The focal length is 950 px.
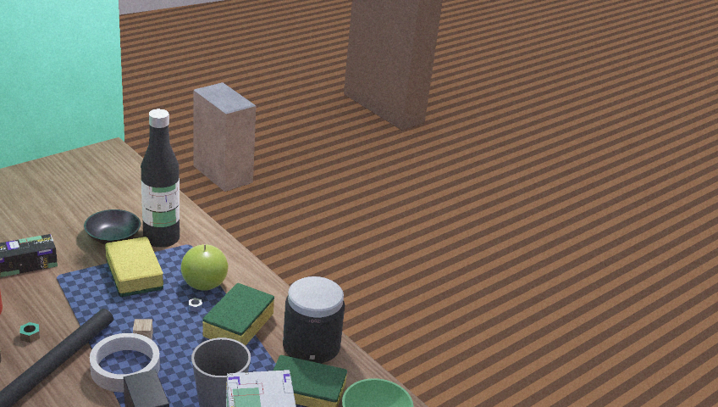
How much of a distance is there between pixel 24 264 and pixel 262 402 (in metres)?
0.609

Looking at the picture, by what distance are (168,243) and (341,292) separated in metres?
0.371

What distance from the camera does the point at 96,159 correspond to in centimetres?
177.8

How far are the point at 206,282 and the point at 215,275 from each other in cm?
1.7

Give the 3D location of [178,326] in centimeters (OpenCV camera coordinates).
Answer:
(-26.6, 18.0, 140.0)

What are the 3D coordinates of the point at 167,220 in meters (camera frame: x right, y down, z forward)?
(-0.311, 0.028, 1.540)

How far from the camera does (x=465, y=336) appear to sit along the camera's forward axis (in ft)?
8.533

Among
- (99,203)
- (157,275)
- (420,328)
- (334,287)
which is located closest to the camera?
(334,287)

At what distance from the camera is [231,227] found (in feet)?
9.632

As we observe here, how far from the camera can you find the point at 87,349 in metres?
1.342

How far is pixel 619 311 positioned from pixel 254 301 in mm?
1637

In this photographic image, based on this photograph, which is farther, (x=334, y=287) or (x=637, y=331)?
(x=637, y=331)

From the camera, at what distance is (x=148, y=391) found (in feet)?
3.941

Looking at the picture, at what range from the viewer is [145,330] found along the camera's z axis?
1.348 m

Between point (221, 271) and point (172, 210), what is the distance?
157 mm

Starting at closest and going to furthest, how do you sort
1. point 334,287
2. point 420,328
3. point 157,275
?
1. point 334,287
2. point 157,275
3. point 420,328

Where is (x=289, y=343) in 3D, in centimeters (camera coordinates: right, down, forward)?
(-9.9, 19.9, 135.2)

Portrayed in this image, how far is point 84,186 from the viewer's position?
1698 mm

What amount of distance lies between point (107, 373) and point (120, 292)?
0.194m

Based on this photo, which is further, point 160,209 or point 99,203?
point 99,203

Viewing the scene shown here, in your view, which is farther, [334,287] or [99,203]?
[99,203]

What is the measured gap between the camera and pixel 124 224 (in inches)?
62.79

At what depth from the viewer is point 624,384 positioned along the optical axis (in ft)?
8.185
